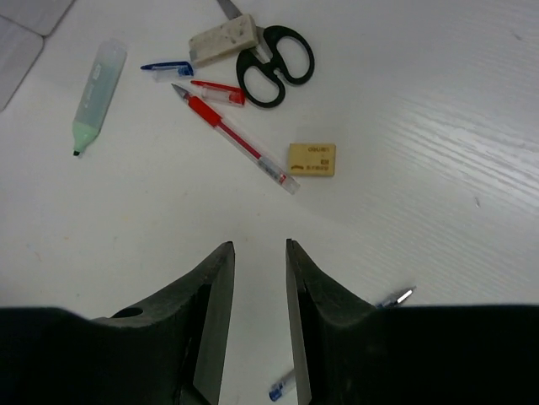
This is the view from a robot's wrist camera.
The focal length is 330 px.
Input: Dragging the mouse pointer from the yellow eraser at column 309, row 159 to the pale green marker at column 111, row 55 in this image, which way would it move, right or left? Answer in JSON.
Output: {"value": "left"}
Input: When the pale green marker at column 111, row 55 is pulled away from the blue pen at column 285, row 384, which side of the pale green marker at column 111, row 55 goes first, left or right? Answer in JSON.
Output: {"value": "left"}
Input: Viewing this photo on a small screen that starts at the top and scrolls down, which of the yellow eraser at column 309, row 159 or the pale green marker at column 111, row 55 comes into view last? Answer in JSON.
Output: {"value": "the yellow eraser"}
